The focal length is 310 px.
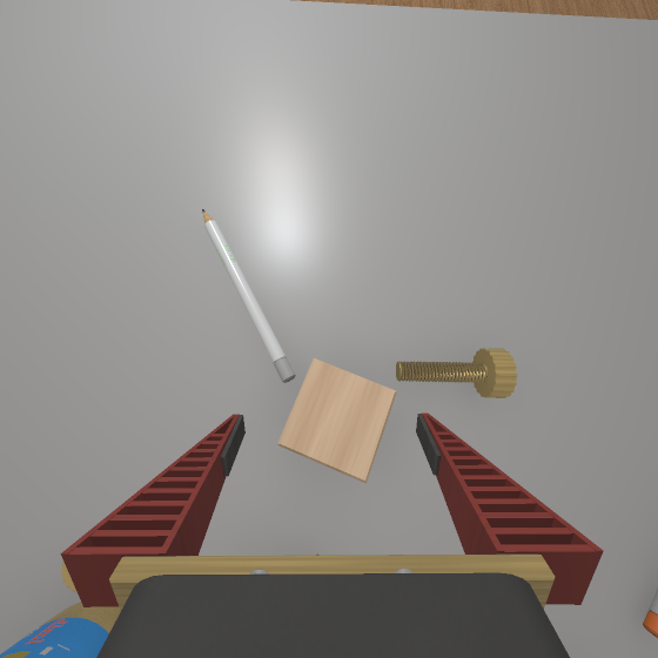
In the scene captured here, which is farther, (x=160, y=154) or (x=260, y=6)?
(x=260, y=6)

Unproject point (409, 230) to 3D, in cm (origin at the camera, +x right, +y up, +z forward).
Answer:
(5.9, 7.1, 22.6)

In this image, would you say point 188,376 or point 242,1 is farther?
point 242,1

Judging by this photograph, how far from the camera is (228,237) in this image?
0.730ft

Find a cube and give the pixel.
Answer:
(338,420)

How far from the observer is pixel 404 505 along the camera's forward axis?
0.572 feet

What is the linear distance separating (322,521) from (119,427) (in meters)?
0.131

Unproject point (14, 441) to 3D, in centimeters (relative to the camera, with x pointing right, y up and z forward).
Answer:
(-18.4, -6.6, 18.2)

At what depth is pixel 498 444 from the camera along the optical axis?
18.4cm

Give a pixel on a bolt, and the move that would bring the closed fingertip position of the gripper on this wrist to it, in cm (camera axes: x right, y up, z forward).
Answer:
[487, 373], offset (8.9, 1.8, 3.3)

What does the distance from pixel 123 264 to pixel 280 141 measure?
15.1 cm

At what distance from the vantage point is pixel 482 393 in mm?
182

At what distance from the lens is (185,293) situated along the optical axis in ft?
0.688

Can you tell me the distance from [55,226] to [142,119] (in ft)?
0.364

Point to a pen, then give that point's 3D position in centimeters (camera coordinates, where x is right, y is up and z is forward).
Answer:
(249,300), at (-5.1, 1.8, 19.9)

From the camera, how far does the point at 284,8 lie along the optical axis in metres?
0.294

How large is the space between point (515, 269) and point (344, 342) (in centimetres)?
13.2

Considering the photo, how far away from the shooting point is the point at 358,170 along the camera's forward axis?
0.241m

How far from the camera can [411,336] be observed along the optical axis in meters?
0.203
